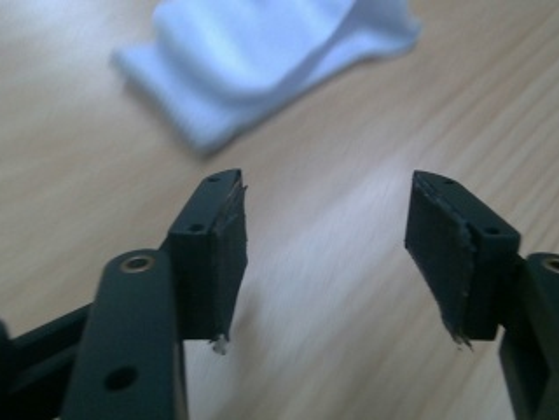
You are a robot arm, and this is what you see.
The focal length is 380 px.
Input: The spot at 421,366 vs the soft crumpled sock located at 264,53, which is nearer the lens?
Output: The spot at 421,366
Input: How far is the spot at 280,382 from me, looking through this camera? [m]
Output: 0.122 m
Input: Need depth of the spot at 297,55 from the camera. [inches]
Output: 7.0 in
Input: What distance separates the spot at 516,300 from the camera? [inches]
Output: 2.8 in
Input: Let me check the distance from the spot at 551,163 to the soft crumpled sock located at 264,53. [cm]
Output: 14.2 cm
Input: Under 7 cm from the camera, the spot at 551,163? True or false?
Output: False
